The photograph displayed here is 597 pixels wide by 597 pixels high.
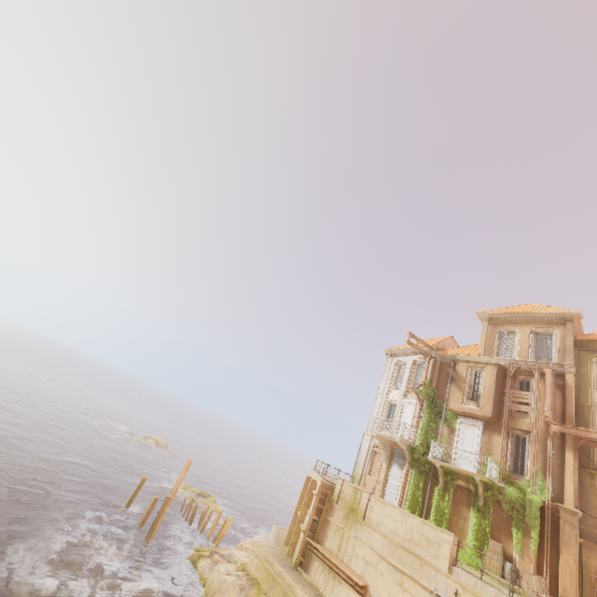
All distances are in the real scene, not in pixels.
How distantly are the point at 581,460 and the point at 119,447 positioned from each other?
5348 centimetres

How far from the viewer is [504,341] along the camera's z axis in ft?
76.5

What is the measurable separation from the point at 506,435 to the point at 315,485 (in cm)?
1358

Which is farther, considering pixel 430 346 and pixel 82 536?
pixel 430 346

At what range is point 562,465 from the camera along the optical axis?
56.6ft

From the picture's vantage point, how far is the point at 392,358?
98.4 ft

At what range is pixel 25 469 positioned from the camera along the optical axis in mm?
25062

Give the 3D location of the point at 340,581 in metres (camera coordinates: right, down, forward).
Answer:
(2.35, 15.68, 16.53)

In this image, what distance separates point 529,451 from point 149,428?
3163 inches

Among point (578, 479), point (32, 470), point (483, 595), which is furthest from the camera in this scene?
point (32, 470)

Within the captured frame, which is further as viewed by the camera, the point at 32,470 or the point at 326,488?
the point at 32,470

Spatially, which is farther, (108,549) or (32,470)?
(32,470)

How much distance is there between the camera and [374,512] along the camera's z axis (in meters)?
17.6

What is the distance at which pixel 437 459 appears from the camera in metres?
20.8

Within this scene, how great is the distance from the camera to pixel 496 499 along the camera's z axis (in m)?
18.2

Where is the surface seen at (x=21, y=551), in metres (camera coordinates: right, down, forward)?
(-14.76, 13.52, 15.93)

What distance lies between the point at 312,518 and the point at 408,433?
884 centimetres

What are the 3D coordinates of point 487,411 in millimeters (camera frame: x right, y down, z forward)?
(13042, 7825, 20609)

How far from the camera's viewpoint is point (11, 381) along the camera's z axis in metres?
57.3

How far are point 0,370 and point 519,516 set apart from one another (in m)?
87.5

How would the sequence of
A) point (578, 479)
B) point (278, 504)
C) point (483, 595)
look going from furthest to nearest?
point (278, 504)
point (578, 479)
point (483, 595)

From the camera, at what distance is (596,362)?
66.9 feet

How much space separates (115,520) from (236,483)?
38168 millimetres
